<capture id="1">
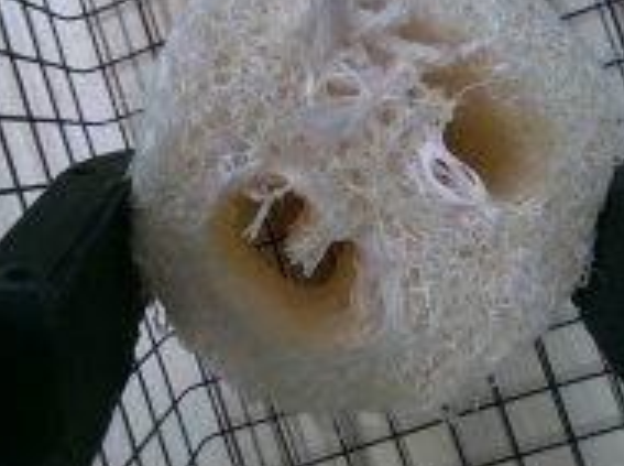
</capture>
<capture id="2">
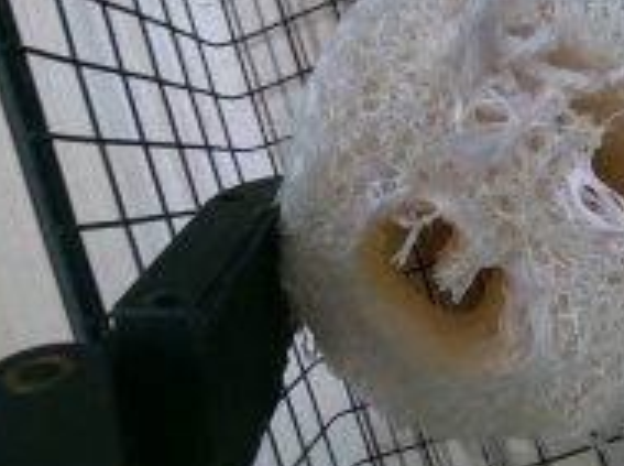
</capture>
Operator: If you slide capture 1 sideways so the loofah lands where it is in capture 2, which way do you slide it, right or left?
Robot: right
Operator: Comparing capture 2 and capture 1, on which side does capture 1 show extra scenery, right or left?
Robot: right
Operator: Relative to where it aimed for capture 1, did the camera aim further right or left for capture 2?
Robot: left
